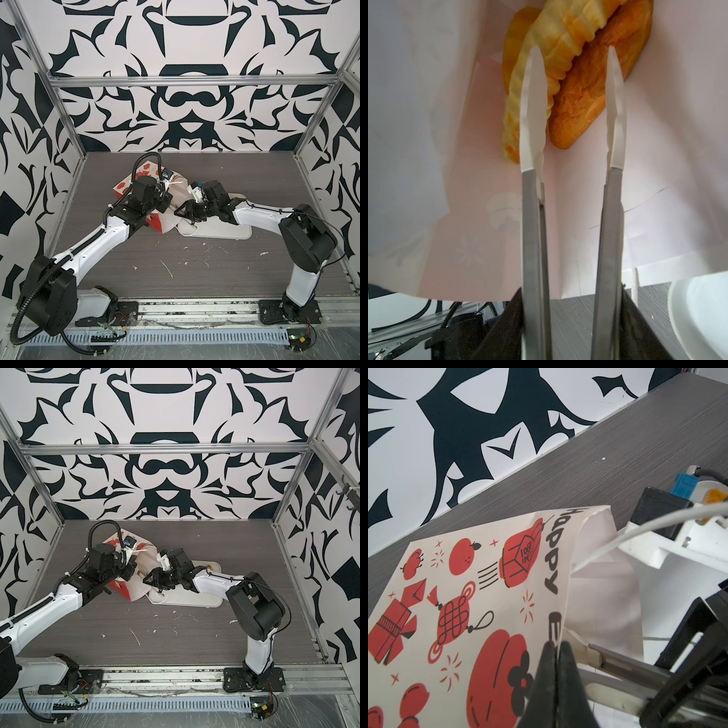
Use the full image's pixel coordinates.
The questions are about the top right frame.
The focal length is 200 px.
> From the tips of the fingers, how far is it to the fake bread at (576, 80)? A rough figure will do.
6 inches
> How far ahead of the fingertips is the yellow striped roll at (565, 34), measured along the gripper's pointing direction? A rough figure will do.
4 inches
